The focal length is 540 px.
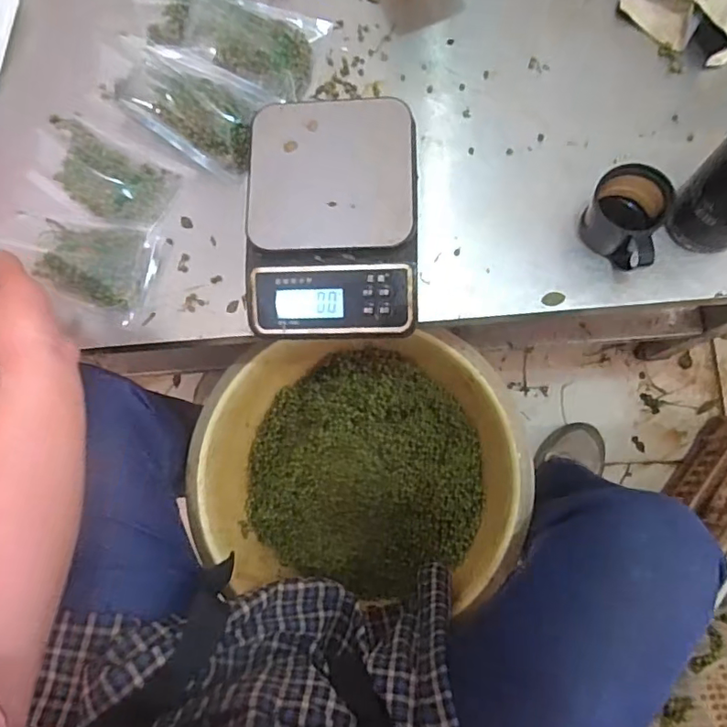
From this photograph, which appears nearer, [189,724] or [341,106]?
[189,724]

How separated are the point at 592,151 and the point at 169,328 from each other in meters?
0.43

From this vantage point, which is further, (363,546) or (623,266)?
(363,546)

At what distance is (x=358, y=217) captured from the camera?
46.4cm

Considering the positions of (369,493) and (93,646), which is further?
(369,493)

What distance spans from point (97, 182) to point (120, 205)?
0.03 m

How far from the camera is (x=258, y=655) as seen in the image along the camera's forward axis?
18.91 inches

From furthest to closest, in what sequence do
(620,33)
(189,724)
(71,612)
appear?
(620,33)
(71,612)
(189,724)

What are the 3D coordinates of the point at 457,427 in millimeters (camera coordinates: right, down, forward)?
(116, 79, 670)

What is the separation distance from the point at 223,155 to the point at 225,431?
0.988ft

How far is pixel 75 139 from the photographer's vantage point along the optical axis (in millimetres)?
540

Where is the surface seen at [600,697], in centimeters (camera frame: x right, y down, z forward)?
(17.2, 24.2, 39.3)

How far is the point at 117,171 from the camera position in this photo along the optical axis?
527mm

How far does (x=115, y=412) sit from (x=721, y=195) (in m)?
0.53

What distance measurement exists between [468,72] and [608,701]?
0.56m

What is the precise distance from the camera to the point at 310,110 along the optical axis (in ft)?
1.61

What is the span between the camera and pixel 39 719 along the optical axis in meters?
0.42

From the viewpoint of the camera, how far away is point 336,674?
497mm

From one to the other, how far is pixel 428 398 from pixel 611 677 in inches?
14.17

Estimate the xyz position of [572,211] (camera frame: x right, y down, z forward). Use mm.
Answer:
(194, -142, 503)

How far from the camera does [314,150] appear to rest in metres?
0.48

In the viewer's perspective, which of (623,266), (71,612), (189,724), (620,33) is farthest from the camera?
(620,33)

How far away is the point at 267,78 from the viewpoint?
548 millimetres
